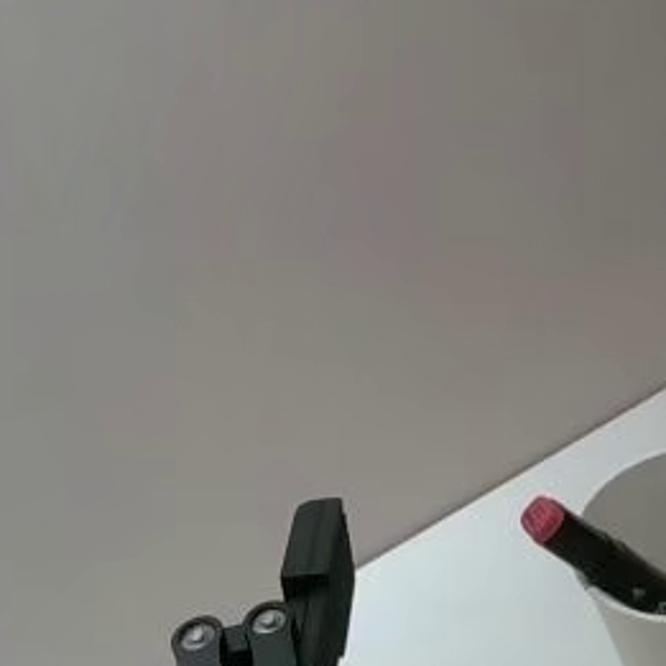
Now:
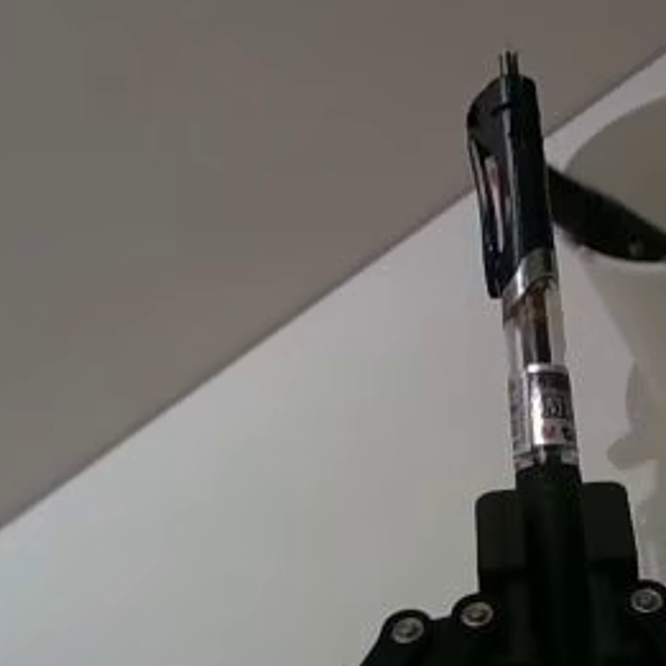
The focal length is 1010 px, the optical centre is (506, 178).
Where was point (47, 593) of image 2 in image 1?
out of view
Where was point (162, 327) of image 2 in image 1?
hidden
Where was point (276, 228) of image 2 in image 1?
hidden
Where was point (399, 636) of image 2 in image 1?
on the gripper
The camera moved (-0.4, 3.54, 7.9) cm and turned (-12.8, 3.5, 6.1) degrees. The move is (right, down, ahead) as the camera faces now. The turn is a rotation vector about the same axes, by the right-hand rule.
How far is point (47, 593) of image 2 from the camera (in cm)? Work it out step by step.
Match in image 1: out of view, so can't triangulate
Depth ≈ 35.0 cm
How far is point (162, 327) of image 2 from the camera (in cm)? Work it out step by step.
Match in image 1: hidden, so can't triangulate
Depth ≈ 46.5 cm
